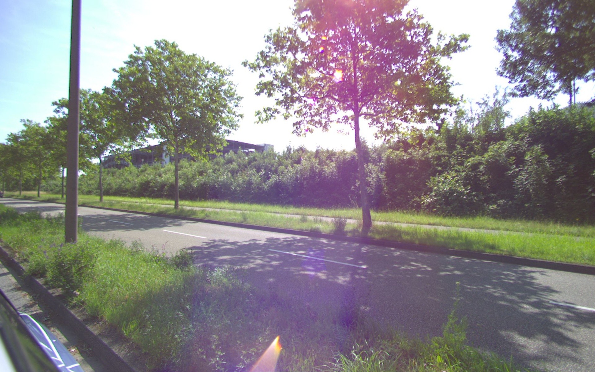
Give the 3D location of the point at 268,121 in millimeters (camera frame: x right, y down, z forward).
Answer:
(-1157, -2862, 14467)

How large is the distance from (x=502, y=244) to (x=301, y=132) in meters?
8.96

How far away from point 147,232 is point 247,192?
21.2m

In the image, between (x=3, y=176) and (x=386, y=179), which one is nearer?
(x=386, y=179)

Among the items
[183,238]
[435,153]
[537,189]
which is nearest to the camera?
[183,238]

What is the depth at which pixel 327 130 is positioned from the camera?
51.6 ft

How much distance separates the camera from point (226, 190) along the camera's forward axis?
35.4 metres

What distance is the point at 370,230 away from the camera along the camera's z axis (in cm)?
1100

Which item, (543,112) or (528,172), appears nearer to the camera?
(528,172)

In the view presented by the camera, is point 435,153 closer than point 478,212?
No

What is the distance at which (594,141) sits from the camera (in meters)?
17.8

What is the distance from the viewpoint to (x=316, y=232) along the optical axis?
443 inches

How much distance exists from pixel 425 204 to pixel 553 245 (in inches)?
519

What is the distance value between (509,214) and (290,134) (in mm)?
13251

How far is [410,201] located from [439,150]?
21.6 ft

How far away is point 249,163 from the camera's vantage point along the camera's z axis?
4060 cm

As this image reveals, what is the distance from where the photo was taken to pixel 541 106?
851 inches

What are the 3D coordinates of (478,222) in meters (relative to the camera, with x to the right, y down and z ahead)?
(9.40, 1.85, 15.62)

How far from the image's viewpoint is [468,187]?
65.8 feet

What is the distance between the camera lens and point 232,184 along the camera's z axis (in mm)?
36030

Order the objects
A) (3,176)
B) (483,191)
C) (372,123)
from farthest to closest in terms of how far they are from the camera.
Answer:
(3,176)
(483,191)
(372,123)

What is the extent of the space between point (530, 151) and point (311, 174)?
613 inches

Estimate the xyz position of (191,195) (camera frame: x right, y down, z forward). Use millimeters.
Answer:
(-12645, 1316, 38635)
